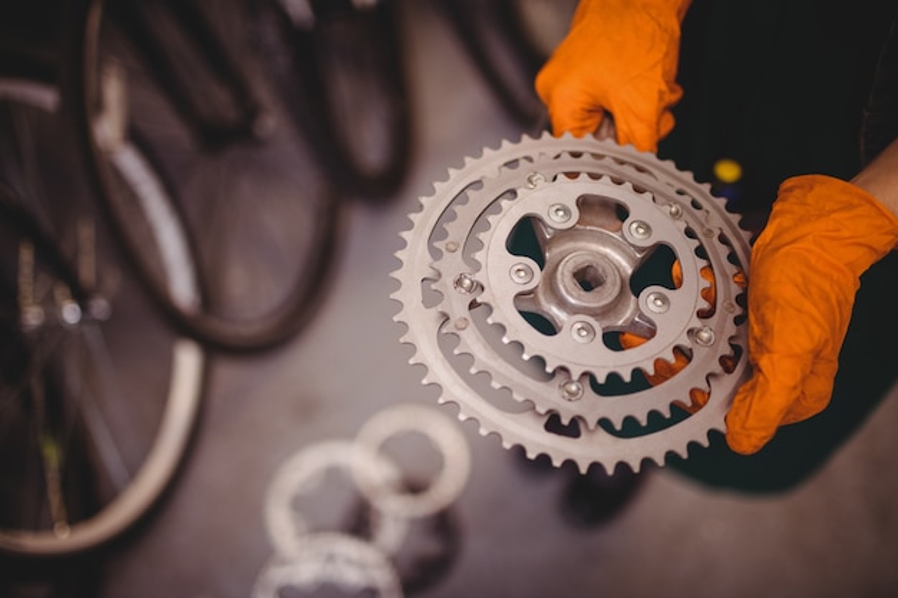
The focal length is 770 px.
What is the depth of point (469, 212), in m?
0.409
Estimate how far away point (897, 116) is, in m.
0.464
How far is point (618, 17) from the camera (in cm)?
48.1
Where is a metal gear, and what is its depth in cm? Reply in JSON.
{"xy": [578, 300], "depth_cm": 39.2}
